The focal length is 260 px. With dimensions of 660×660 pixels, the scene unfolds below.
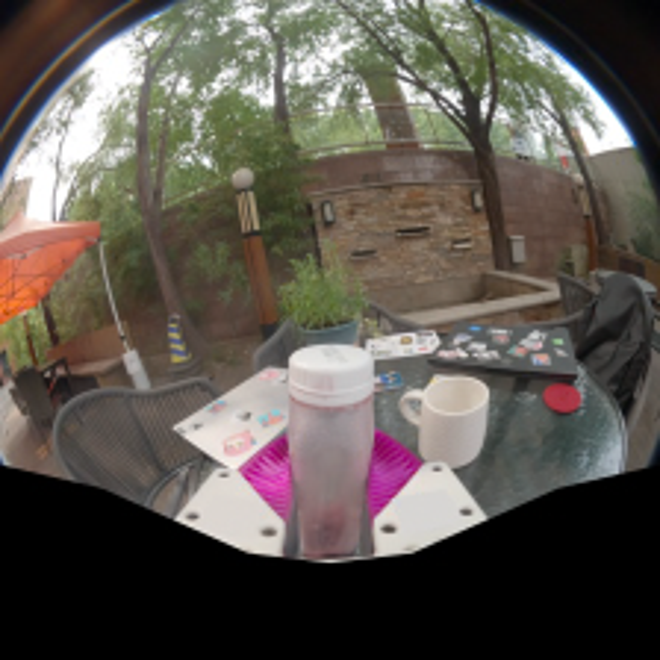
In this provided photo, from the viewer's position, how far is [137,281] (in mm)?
2732

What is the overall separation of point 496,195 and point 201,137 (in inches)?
168.95

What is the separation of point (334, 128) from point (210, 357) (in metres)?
3.675

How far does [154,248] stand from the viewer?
2.603 meters

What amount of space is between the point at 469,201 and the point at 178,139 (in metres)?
4.332

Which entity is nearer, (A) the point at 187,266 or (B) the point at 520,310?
(B) the point at 520,310

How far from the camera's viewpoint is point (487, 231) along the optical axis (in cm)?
319.0

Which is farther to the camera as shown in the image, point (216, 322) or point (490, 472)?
point (216, 322)

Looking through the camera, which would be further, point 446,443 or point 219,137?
point 219,137

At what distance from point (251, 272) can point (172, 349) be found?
48.96 inches

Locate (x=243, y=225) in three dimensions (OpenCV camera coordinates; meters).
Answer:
(-0.849, -0.989, 2.229)

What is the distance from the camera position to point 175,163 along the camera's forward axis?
7.931ft

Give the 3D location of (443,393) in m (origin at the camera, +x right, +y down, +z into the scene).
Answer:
(0.170, 0.099, 0.358)

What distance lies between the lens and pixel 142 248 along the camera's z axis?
2606mm

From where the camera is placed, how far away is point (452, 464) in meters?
0.295

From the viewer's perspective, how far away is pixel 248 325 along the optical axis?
10.216ft

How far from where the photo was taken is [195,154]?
2.409 m

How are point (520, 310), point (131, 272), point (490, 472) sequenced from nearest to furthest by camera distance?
1. point (490, 472)
2. point (520, 310)
3. point (131, 272)

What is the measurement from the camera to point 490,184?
284.4 cm

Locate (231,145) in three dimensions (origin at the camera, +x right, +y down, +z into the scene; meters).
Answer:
(-1.253, -2.282, 2.412)

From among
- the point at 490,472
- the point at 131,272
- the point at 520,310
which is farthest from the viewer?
the point at 131,272

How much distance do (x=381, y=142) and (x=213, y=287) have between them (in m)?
3.120

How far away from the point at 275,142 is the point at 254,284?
1.808m
